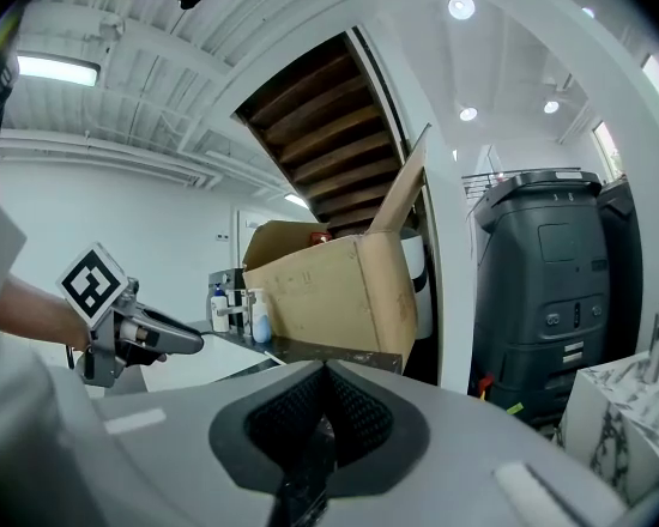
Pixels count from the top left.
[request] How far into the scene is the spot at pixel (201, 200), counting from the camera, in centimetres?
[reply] It's roughly 230.5 centimetres from the lens.
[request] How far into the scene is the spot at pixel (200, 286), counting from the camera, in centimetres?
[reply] It's roughly 220.1 centimetres from the lens.
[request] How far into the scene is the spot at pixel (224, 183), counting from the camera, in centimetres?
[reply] It's roughly 257.8 centimetres from the lens.
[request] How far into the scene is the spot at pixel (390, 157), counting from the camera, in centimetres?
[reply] It's roughly 167.7 centimetres from the lens.
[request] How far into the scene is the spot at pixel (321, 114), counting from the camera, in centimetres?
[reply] It's roughly 141.3 centimetres from the lens.
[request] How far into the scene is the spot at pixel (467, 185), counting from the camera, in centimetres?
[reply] It's roughly 437.4 centimetres from the lens.
